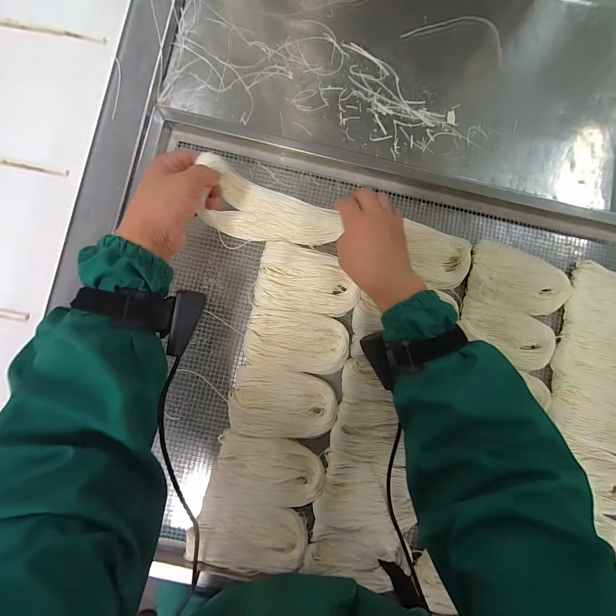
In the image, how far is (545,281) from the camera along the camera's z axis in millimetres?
429

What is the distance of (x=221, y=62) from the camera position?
1.493 feet

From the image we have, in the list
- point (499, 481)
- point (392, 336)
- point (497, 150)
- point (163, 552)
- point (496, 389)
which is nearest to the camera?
point (499, 481)

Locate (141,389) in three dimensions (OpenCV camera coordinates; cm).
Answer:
(-15.1, 7.4, 27.3)

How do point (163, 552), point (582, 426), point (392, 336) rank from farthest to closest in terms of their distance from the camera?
point (582, 426) > point (163, 552) > point (392, 336)

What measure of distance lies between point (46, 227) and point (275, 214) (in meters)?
0.31

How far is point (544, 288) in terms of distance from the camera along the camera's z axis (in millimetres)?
431

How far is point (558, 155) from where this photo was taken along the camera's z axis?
46.3 centimetres

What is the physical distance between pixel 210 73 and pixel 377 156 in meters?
0.28

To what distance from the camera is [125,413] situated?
25.1 centimetres

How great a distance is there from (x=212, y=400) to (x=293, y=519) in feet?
0.61

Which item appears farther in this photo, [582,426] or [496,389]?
[582,426]

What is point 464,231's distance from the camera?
438 millimetres

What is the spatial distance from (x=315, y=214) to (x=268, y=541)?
442mm

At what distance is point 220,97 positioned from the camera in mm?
452

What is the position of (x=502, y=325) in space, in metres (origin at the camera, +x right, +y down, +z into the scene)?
(0.273, 0.025, 0.422)

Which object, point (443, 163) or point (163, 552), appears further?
point (443, 163)

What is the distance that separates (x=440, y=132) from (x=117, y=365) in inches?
20.43

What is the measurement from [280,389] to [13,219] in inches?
16.86

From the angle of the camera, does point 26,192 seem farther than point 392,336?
Yes

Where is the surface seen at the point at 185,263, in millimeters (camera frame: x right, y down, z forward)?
(-174, -64, 426)

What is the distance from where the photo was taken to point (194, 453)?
1.348 feet

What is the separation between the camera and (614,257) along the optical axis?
0.66 meters
